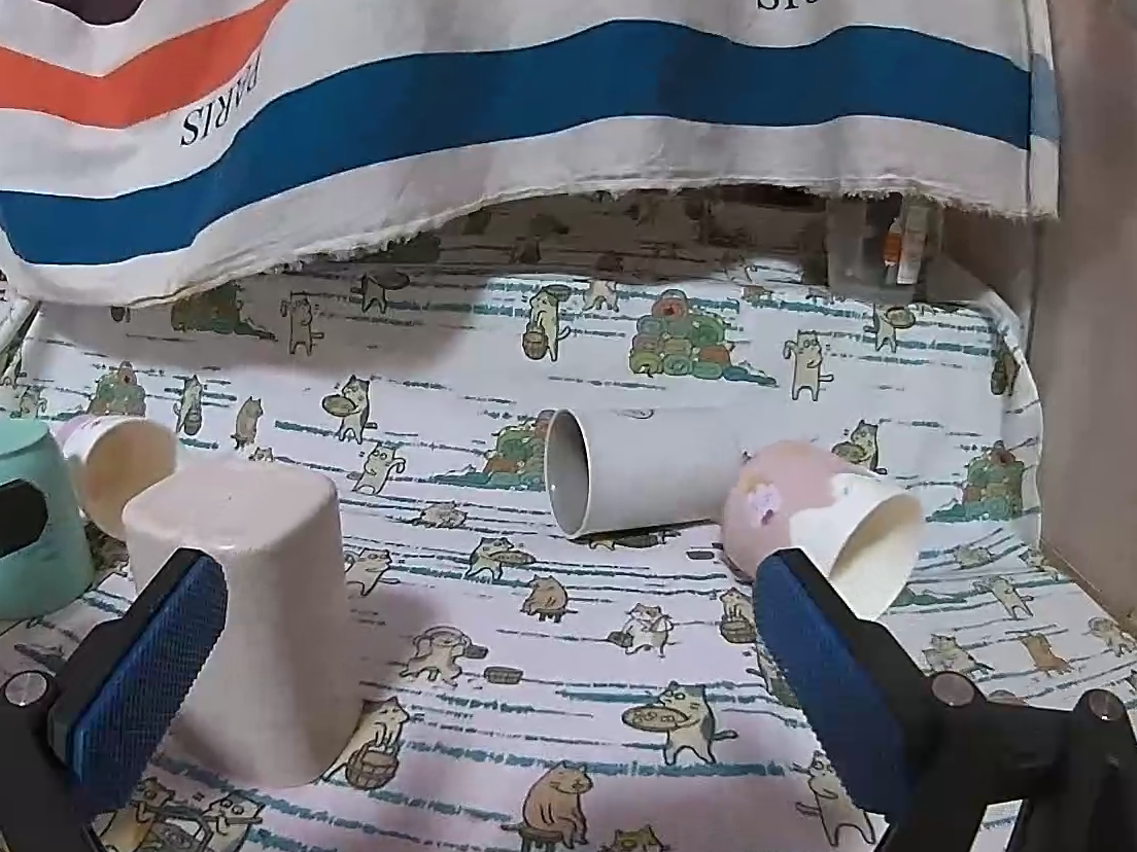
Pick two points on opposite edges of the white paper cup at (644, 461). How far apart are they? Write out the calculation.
Physical size ≈ 7.3 cm
Opposite edges: (644, 409), (644, 527)
Apparent size = 527 - 409 = 118 px
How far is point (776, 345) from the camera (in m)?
0.43
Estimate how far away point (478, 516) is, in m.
0.41
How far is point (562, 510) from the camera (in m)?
0.41
